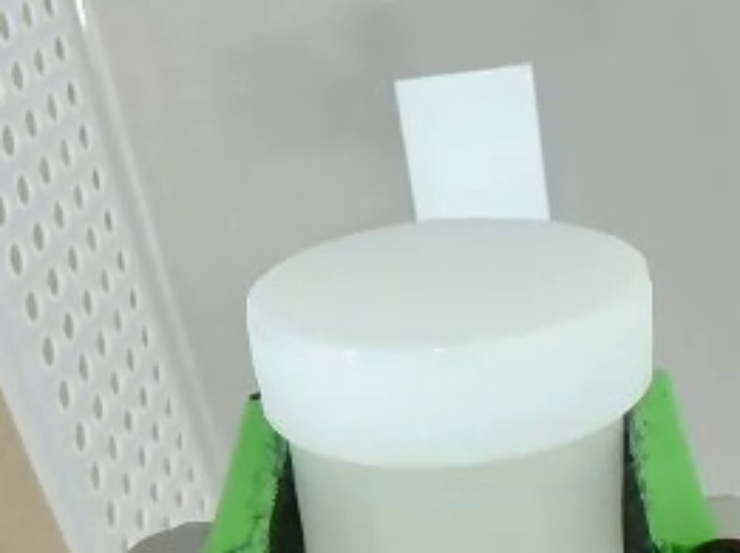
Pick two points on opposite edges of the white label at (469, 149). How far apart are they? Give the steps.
Physical size ≈ 3.5 cm
Endpoints: (406, 158), (539, 141)
Size in the image = √((539 − 406)² + (158 − 141)²) = 134 px
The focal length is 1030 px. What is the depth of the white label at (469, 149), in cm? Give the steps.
Distance = focal length × physical size ÷ size in the image = 1030 × 3.5 ÷ 134 = 26.9 cm
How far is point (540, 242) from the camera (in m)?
0.15
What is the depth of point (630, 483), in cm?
12.8
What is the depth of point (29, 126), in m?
0.23
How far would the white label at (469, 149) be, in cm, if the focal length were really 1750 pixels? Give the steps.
Distance = focal length × physical size ÷ size in the image = 1750 × 3.5 ÷ 134 = 45.7 cm
